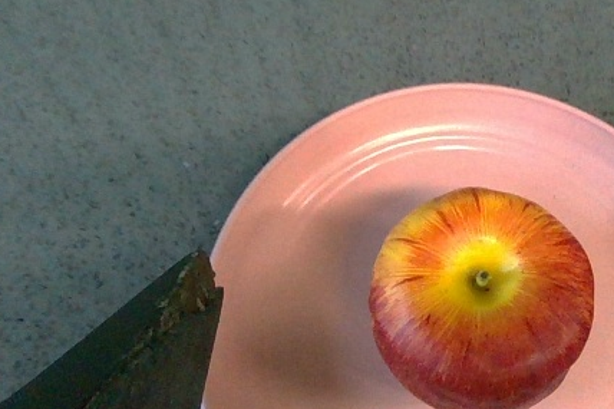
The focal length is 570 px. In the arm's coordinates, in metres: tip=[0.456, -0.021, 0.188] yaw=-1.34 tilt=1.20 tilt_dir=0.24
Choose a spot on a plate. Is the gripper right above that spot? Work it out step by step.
Plate: pixel (301, 393)
Where the gripper would land: (422, 382)
Error right in the picture ≈ -0.040 m
Error up in the picture ≈ 0.009 m
Picture right, in the arm's axes = (cos(yaw), sin(yaw)) = (cos(-1.34), sin(-1.34)) = (0.229, -0.973)
Picture up, in the arm's axes = (-sin(yaw), cos(yaw)) = (0.973, 0.229)
Move = error right × picture right + error up × picture up = -0.040 × (0.229, -0.973) + 0.009 × (0.973, 0.229) = (0.000, 0.041) m
Goal = tip + move = (0.456, -0.021) + (0.000, 0.041) = (0.456, 0.020) m
Length of the move = √(0.000² + 0.041²) = 0.041 m
Lined up (within 0.02 m)? 0.041 ≥ 0.02, so no
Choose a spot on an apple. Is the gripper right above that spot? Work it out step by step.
Apple: pixel (481, 300)
Where the gripper would land: (422, 382)
Error right in the picture ≈ 0.017 m
Error up in the picture ≈ 0.020 m
Picture right, in the arm's axes = (cos(yaw), sin(yaw)) = (cos(-1.34), sin(-1.34)) = (0.229, -0.973)
Picture up, in the arm's axes = (-sin(yaw), cos(yaw)) = (0.973, 0.229)
Move = error right × picture right + error up × picture up = 0.017 × (0.229, -0.973) + 0.020 × (0.973, 0.229) = (0.023, -0.012) m
Goal = tip + move = (0.456, -0.021) + (0.023, -0.012) = (0.479, -0.033) m
Length of the move = √(0.023² + (-0.012)²) = 0.026 m
Lined up (within 0.02 m)? 0.026 ≥ 0.02, so no
